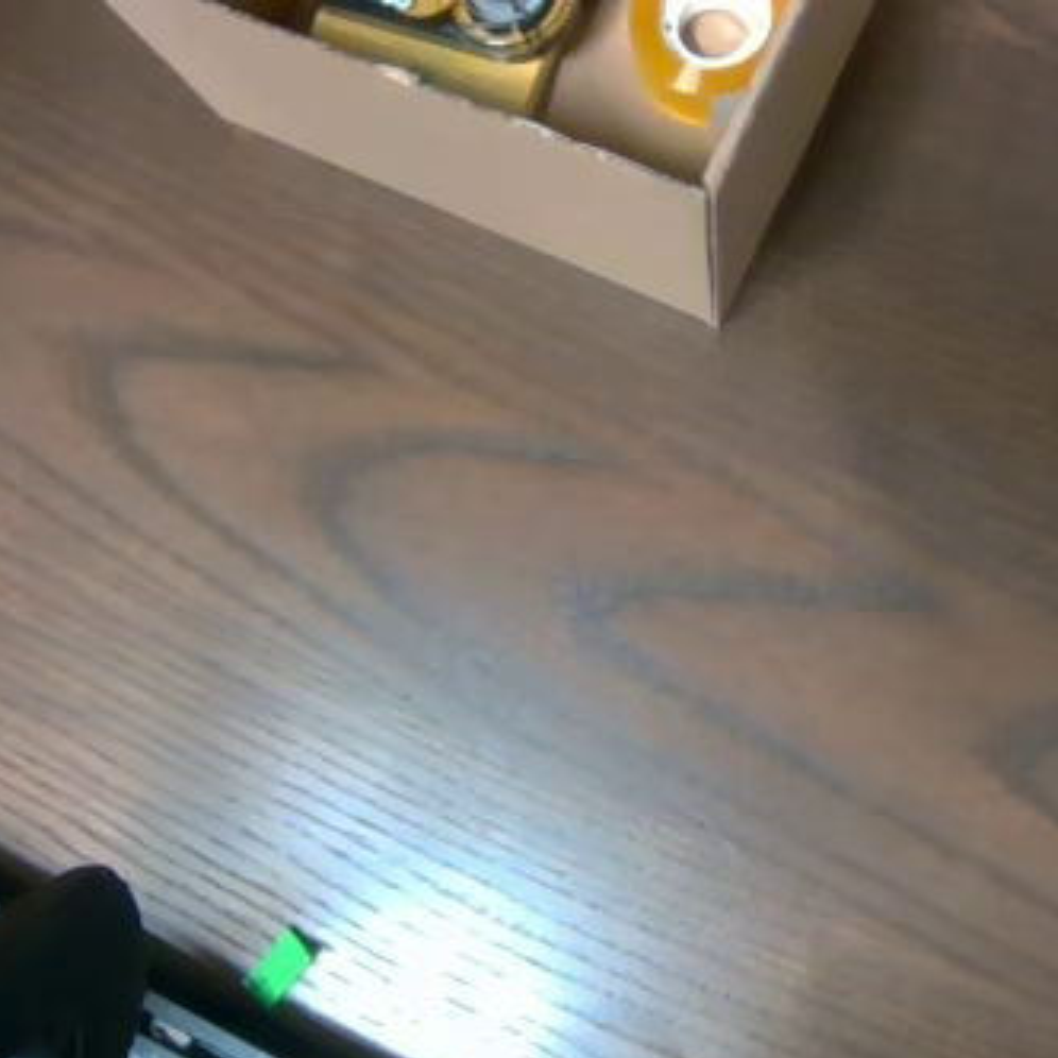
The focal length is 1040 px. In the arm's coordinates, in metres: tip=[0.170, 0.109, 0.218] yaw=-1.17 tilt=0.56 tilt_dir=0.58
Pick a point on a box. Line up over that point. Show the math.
Box: at (661, 224)
Spot straight below the gripper: (700, 771)
Error right in the picture ≈ -0.007 m
Error up in the picture ≈ 0.143 m
Picture right, in the arm's axes = (cos(yaw), sin(yaw)) = (cos(-1.17), sin(-1.17)) = (0.390, -0.921)
Picture up, in the arm's axes = (-sin(yaw), cos(yaw)) = (0.921, 0.390)
Move = error right · picture right + error up · picture up = -0.007 · (0.390, -0.921) + 0.143 · (0.921, 0.390) = (0.129, 0.062) m
Target = tip + move = (0.170, 0.109) + (0.129, 0.062) = (0.299, 0.171) m
Distance to move = √(0.129² + 0.062²) = 0.143 m
Lined up already (within 0.02 m)? 0.143 ≥ 0.02, so no
